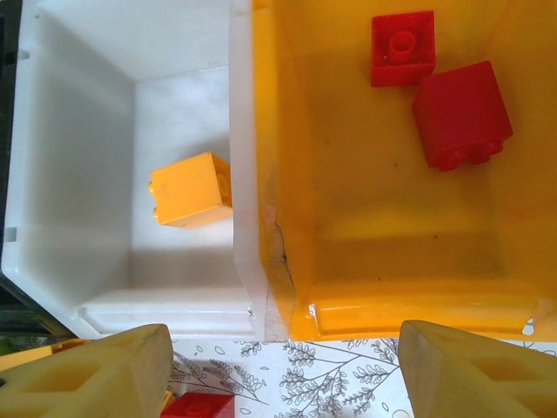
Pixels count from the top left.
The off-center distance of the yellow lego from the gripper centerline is 2 in left.
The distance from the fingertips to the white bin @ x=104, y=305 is 5 in.
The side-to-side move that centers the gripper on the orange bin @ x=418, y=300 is 2 in right.
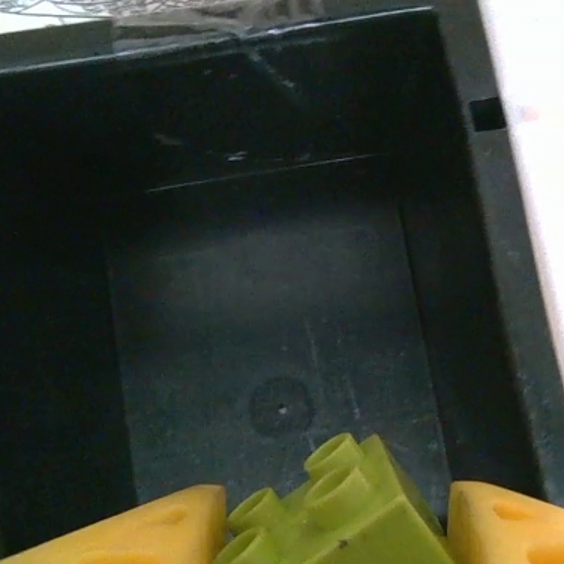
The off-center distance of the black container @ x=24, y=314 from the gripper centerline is 3 in left.
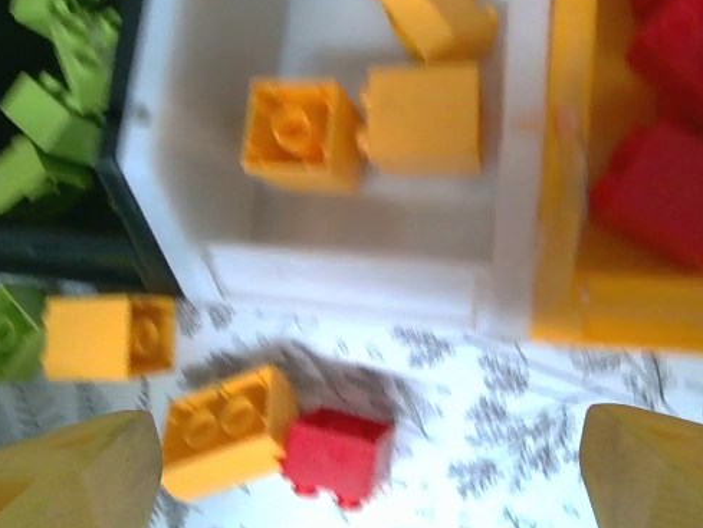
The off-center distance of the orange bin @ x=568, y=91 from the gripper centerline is 2 in right.
